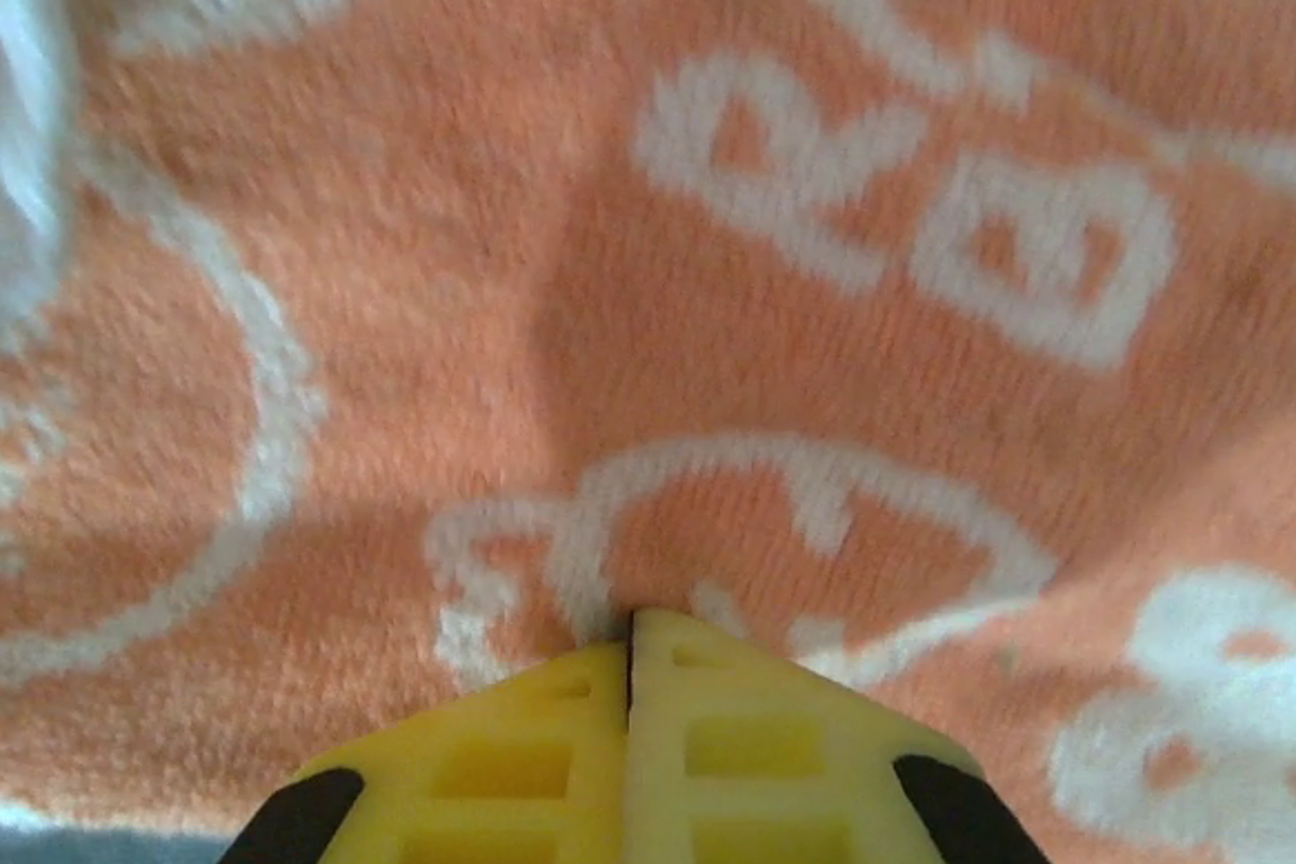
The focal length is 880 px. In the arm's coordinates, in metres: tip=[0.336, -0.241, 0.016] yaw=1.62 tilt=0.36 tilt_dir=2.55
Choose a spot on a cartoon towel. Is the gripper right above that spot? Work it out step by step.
Cartoon towel: at (808, 249)
Where the gripper would land: (624, 649)
Gap right in the picture ≈ 0.020 m
Gap up in the picture ≈ 0.044 m
Picture right, in the arm's axes = (cos(yaw), sin(yaw)) = (cos(1.62), sin(1.62)) = (-0.049, 0.999)
Picture up, in the arm's axes = (-sin(yaw), cos(yaw)) = (-0.999, -0.049)
Move = gap right × picture right + gap up × picture up = 0.020 × (-0.049, 0.999) + 0.044 × (-0.999, -0.049) = (-0.045, 0.018) m
Goal = tip + move = (0.336, -0.241) + (-0.045, 0.018) = (0.291, -0.223) m
Distance to move = √((-0.045)² + 0.018²) = 0.048 m
Lined up (within 0.02 m)? 0.048 ≥ 0.02, so no
